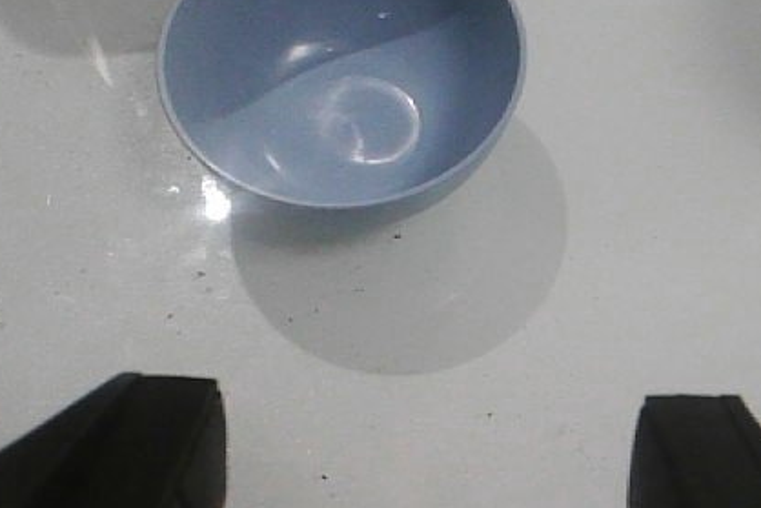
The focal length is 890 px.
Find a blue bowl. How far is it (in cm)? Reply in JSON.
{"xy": [343, 50], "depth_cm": 38.5}
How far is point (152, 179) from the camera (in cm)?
36.9
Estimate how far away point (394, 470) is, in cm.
31.7
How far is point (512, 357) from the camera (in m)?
0.335
